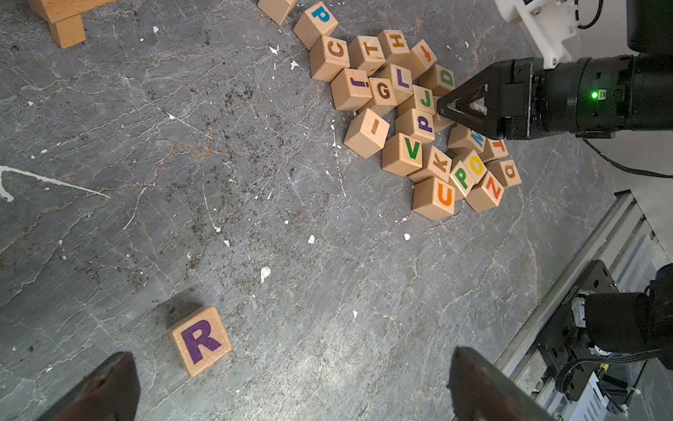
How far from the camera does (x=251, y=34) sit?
31.5cm

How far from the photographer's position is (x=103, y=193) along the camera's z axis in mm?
219

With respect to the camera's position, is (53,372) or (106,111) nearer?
(53,372)

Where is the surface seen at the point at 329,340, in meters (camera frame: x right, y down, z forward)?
(-0.008, 0.101, 0.293)

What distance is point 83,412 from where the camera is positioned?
0.07 metres

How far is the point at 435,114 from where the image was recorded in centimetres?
39.9

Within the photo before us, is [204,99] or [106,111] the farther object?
[204,99]

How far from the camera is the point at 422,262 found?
0.37 m

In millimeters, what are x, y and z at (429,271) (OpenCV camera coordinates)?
(93, 57, 372)

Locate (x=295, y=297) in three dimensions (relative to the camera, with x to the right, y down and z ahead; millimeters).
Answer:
(-36, 67, 285)

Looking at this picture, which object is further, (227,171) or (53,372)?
(227,171)

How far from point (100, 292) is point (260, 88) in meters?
0.21

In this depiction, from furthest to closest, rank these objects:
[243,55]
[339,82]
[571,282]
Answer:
1. [571,282]
2. [339,82]
3. [243,55]

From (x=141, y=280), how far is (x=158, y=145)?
97 mm

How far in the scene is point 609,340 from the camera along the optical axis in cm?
45.0

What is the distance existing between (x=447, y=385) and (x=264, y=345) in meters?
0.19

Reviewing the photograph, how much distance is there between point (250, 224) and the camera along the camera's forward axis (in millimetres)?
275

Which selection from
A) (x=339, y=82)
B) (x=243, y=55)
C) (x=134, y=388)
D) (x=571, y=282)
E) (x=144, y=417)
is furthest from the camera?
(x=571, y=282)

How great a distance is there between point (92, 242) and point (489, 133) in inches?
13.77

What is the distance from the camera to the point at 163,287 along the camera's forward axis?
0.755 feet

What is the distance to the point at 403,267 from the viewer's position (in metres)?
0.35
